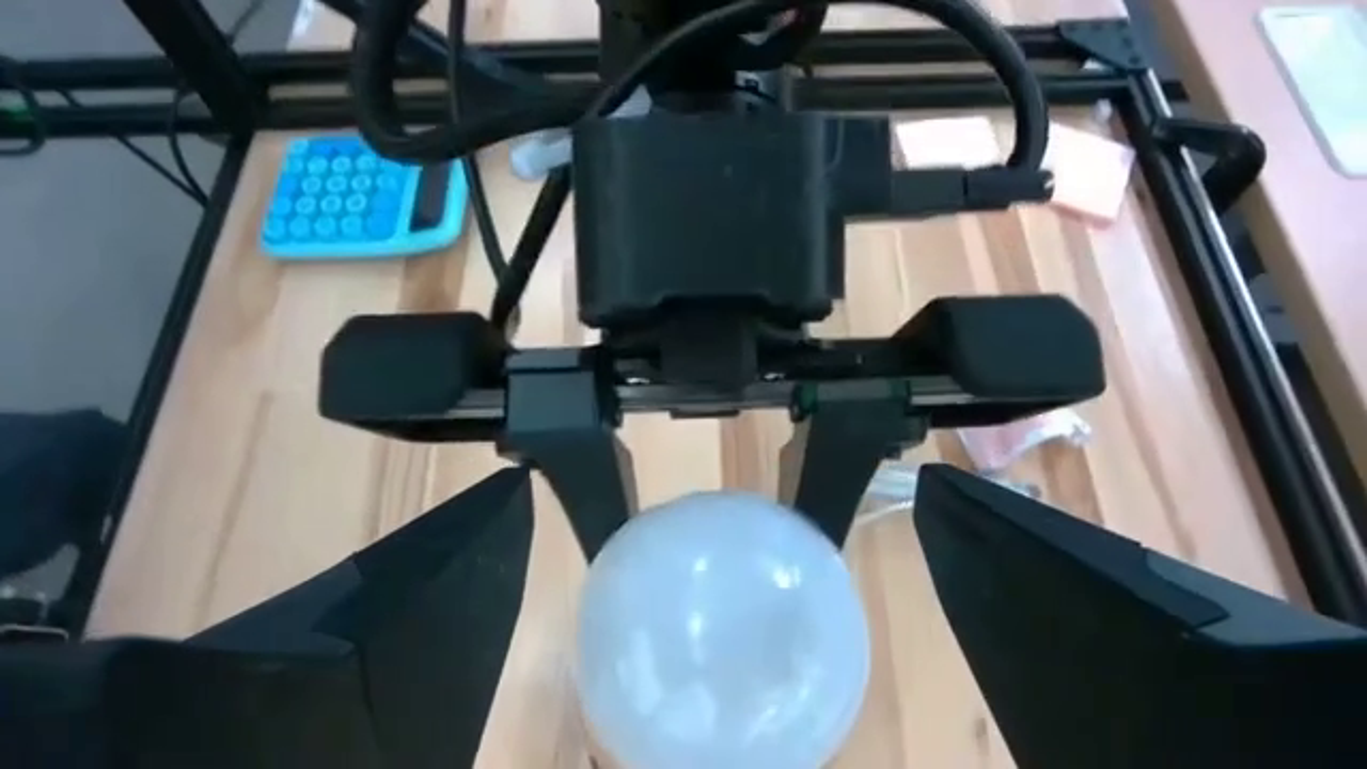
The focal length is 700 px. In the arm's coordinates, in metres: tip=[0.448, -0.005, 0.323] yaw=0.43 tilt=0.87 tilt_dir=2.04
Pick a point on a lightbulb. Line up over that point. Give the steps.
Lightbulb: pixel (727, 620)
Going straight down, the gripper lands at: (740, 551)
Error right in the picture ≈ -0.002 m
Error up in the picture ≈ -0.012 m
Picture right, in the arm's axes = (cos(yaw), sin(yaw)) = (cos(0.43), sin(0.43)) = (0.909, 0.417)
Picture up, in the arm's axes = (-sin(yaw), cos(yaw)) = (-0.417, 0.909)
Move = error right · picture right + error up · picture up = -0.002 · (0.909, 0.417) + (-0.012) · (-0.417, 0.909) = (0.003, -0.012) m
Goal = tip + move = (0.448, -0.005) + (0.003, -0.012) = (0.451, -0.017) m
Distance to move = √(0.003² + (-0.012)²) = 0.012 m
Lined up before the move (within 0.02 m)? 0.012 < 0.02, so yes
